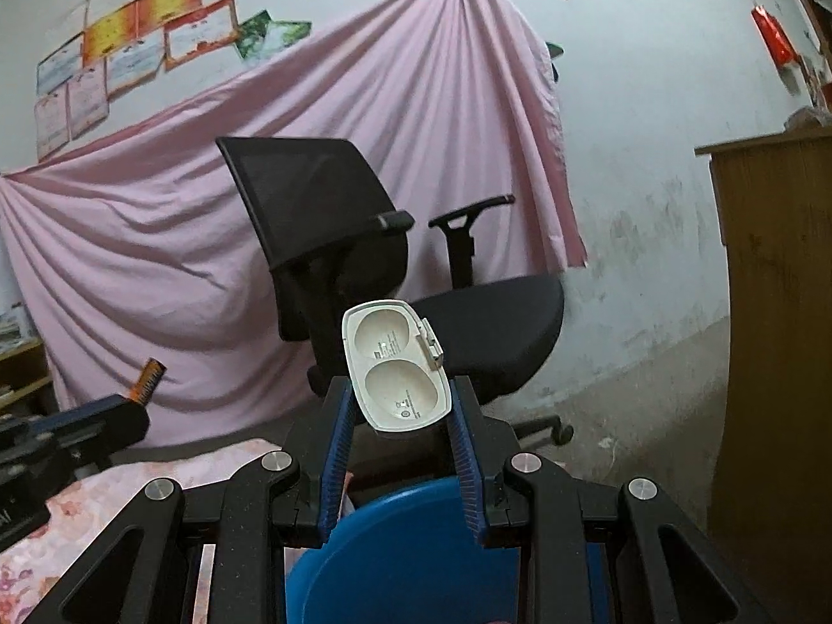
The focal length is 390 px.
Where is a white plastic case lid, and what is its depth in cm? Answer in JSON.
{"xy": [397, 371], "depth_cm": 12.3}
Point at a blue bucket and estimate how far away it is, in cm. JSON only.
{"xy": [373, 582], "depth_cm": 30.1}
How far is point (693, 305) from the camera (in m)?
1.226
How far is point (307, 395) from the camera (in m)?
1.086
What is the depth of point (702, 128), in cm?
114.3
